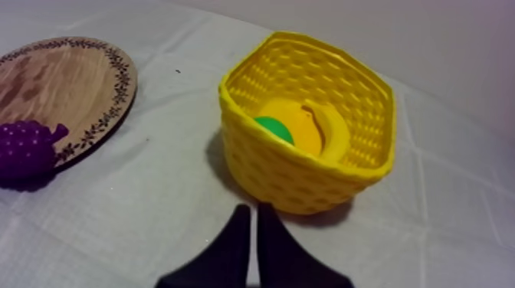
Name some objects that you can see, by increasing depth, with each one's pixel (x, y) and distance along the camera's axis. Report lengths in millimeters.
1. purple toy grapes: [27, 148]; 215 mm
2. green toy fruit: [276, 126]; 320 mm
3. round wooden board: [86, 86]; 359 mm
4. yellow toy banana: [335, 130]; 385 mm
5. yellow basket: [291, 65]; 410 mm

